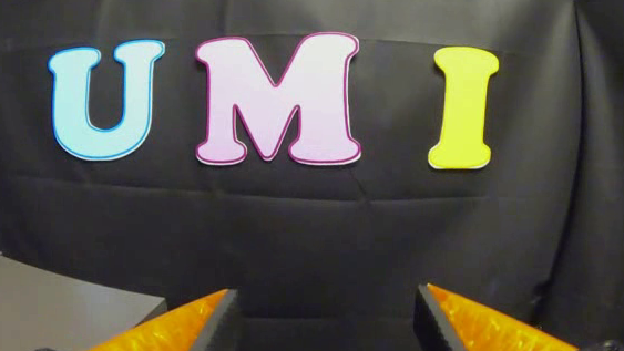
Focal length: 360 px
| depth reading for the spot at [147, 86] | 73cm |
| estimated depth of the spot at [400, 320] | 78cm |
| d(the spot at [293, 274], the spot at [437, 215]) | 35cm |
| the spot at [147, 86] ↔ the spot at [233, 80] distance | 20cm |
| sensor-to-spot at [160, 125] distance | 75cm |
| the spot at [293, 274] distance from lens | 78cm |
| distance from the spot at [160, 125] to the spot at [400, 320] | 75cm |
